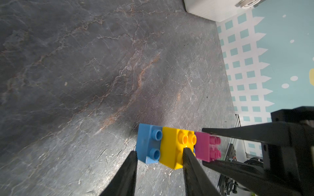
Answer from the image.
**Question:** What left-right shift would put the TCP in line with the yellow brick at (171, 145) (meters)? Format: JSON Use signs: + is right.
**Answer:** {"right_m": 0.012}

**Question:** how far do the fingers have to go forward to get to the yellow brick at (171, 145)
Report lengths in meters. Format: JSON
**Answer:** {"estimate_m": 0.007}

